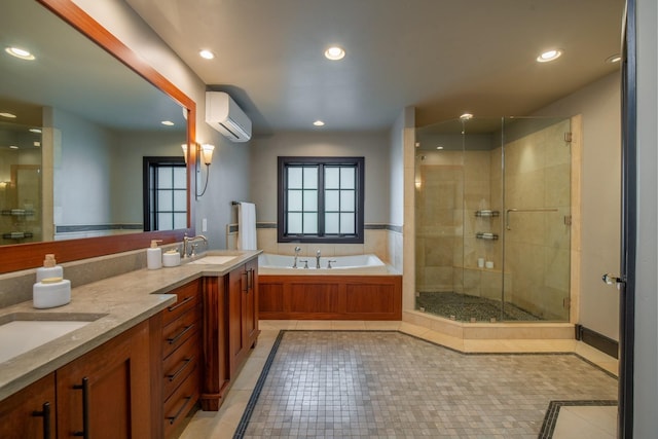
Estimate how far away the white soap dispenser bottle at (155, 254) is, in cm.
173.9
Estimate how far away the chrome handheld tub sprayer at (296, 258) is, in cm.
422.1
